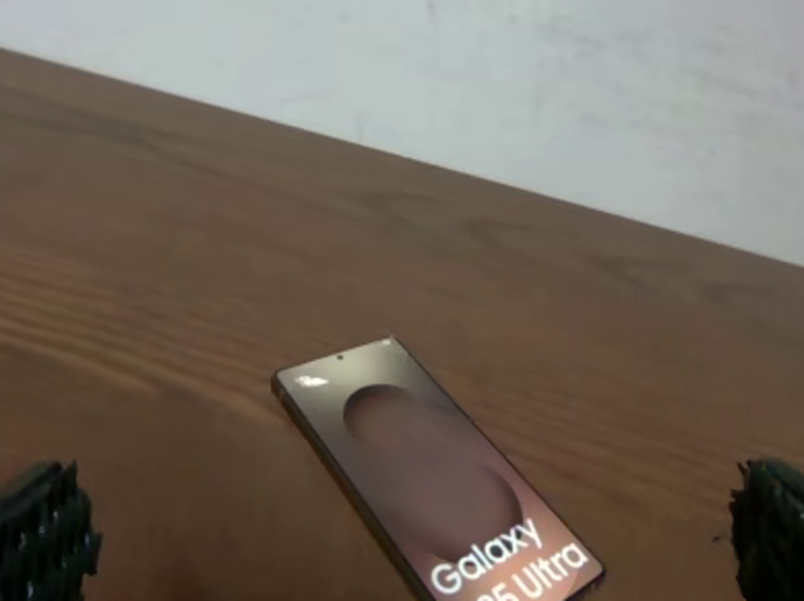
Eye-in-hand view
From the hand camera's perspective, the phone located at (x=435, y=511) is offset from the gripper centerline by 14.8 cm down.
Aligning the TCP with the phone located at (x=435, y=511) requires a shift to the right.
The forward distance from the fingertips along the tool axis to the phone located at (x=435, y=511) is 14.0 cm.
